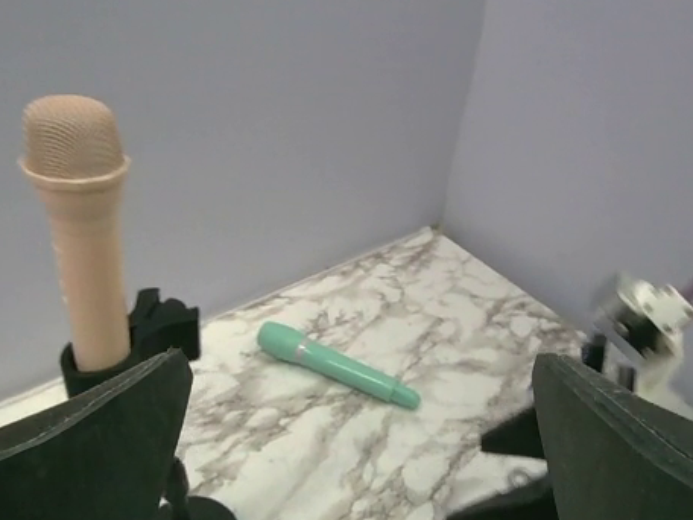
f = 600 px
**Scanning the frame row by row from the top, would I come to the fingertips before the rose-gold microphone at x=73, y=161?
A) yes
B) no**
B

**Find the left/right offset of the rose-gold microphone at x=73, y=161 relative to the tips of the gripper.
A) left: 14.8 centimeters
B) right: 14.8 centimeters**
A

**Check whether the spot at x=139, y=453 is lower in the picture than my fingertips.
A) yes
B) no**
A

